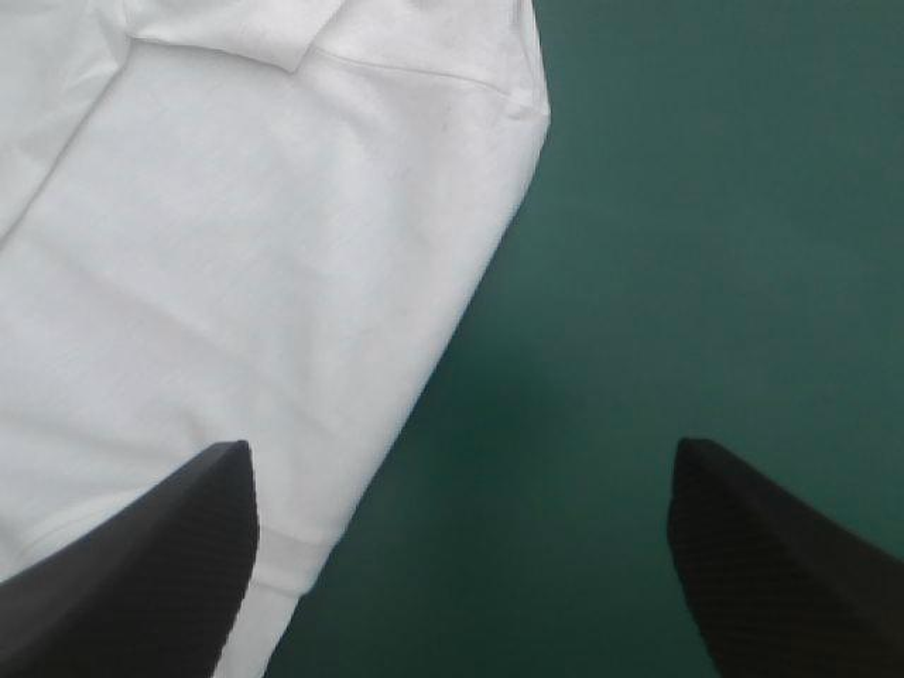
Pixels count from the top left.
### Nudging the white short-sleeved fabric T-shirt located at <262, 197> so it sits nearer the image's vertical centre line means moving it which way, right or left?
right

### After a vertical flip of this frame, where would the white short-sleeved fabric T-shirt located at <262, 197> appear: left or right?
left

